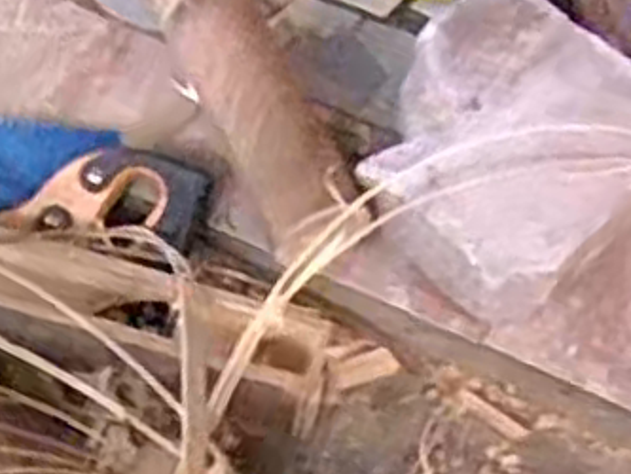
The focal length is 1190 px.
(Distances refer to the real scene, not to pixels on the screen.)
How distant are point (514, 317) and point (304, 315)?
0.468 ft

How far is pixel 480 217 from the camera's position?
2.462ft

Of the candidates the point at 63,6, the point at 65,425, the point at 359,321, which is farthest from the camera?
the point at 63,6

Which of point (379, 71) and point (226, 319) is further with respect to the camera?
point (379, 71)

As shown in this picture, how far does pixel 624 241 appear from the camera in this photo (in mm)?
808

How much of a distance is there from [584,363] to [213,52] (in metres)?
0.332

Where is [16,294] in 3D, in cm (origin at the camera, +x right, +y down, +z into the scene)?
(-18.2, 3.5, 74.1)

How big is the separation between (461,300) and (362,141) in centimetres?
14.6

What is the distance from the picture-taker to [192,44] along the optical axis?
2.805 feet

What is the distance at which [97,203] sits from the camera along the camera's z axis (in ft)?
2.677

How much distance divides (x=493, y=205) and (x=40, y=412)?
12.10 inches

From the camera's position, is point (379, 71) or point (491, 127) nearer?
point (491, 127)

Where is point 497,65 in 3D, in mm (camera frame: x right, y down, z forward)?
(125, -118, 811)

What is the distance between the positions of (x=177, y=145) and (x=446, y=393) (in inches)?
10.21

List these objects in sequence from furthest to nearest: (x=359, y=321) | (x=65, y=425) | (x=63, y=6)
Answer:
1. (x=63, y=6)
2. (x=359, y=321)
3. (x=65, y=425)

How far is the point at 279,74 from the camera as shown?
0.840m

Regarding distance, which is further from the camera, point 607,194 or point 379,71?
point 379,71

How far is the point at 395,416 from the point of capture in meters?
0.793

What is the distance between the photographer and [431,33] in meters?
0.837

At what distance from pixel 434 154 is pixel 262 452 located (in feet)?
0.725

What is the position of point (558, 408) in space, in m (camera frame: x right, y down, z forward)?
(0.162, 0.114, 0.786)

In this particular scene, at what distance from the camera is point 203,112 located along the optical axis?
0.844 metres

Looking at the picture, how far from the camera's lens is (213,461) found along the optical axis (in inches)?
29.10
